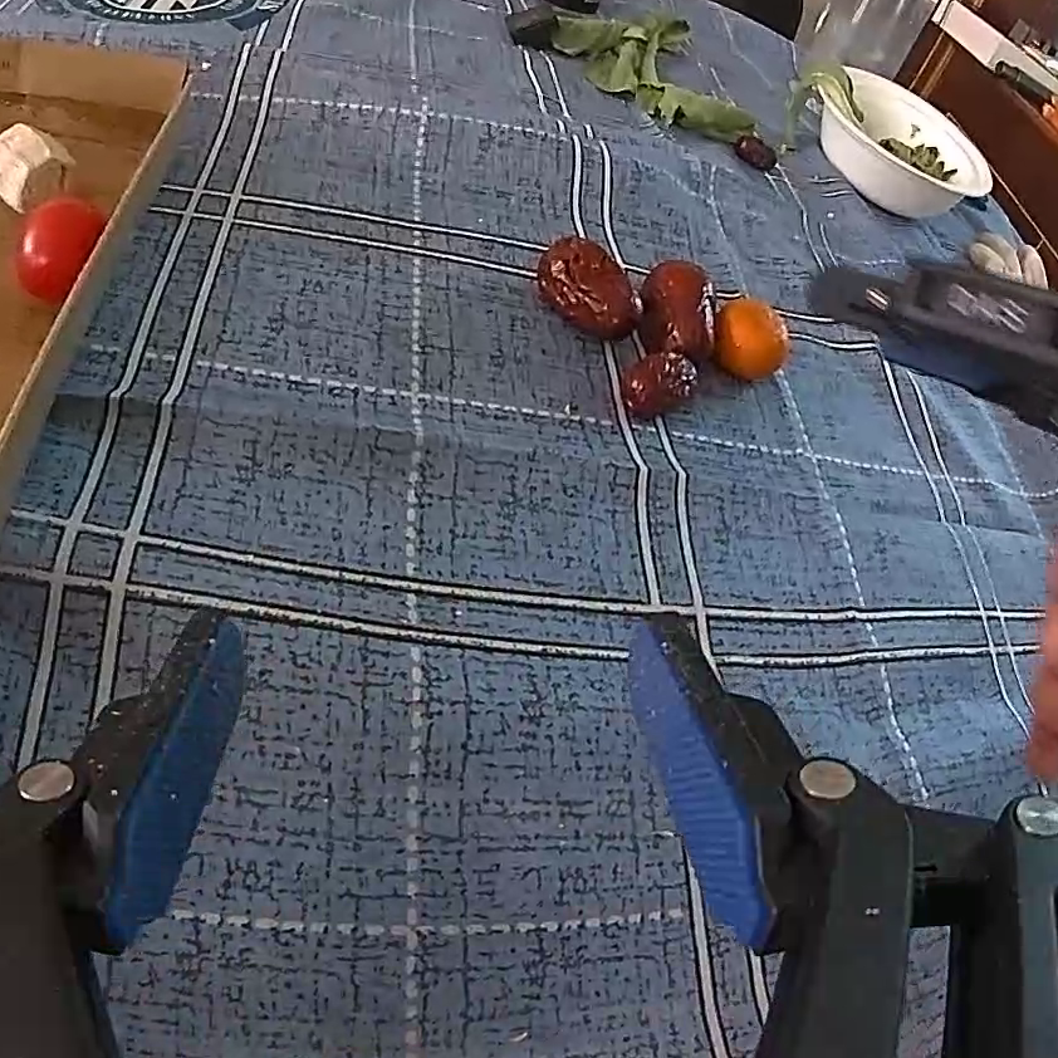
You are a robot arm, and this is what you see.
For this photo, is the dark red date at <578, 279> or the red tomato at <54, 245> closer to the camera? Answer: The red tomato
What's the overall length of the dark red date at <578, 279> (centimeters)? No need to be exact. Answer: 4 centimeters
